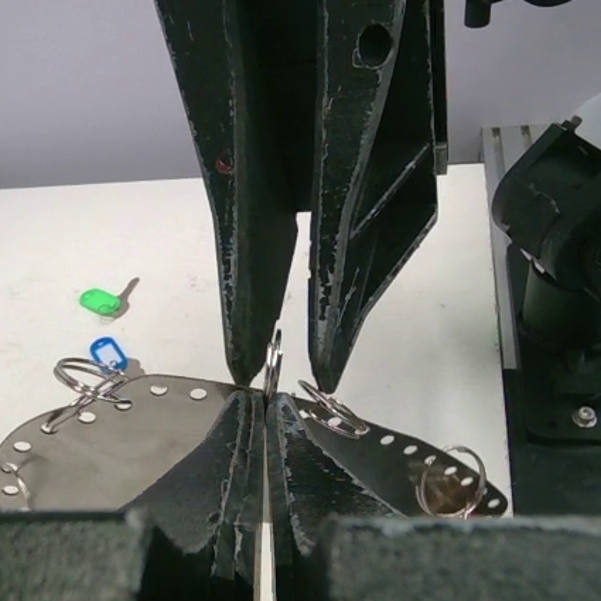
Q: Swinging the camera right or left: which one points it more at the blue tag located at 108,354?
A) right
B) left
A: B) left
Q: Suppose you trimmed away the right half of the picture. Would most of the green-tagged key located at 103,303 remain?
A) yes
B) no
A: A) yes
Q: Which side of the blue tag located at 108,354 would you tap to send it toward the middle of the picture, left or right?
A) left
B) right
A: A) left
